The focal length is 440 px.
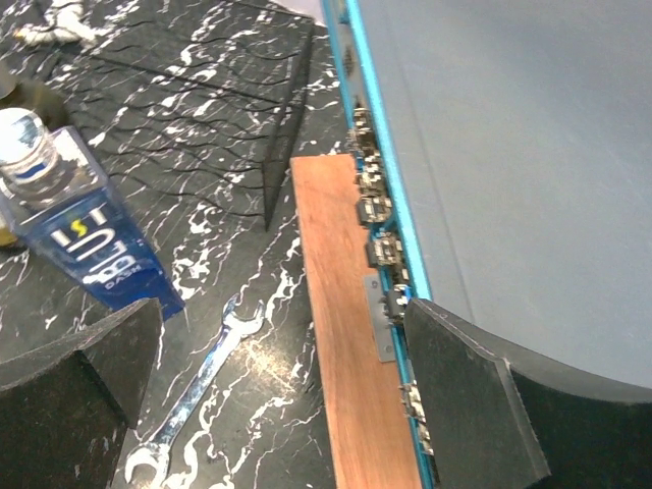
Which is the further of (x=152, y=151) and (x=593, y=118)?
(x=152, y=151)

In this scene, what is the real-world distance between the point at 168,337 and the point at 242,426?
127mm

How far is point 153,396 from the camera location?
0.454m

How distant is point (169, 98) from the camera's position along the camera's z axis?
0.604 m

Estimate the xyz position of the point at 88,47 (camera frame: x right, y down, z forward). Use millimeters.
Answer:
(-350, -290, 619)

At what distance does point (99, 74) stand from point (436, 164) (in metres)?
0.580

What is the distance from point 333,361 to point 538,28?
1.149 feet

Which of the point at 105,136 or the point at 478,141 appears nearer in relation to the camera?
the point at 478,141

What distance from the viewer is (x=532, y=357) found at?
95 millimetres

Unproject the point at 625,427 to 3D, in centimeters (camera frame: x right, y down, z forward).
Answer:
(3.6, 2.2, 5.5)

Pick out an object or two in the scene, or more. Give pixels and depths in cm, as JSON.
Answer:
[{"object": "blue bottle", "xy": [74, 230], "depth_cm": 25.5}]

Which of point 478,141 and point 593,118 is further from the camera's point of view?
point 593,118

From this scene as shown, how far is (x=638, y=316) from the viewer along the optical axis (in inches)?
8.04

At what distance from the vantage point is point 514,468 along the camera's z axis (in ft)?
0.265

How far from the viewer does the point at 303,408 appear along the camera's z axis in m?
0.471

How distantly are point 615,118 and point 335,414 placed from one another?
353 mm

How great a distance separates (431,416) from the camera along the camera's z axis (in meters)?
0.125

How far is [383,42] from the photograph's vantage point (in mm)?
240
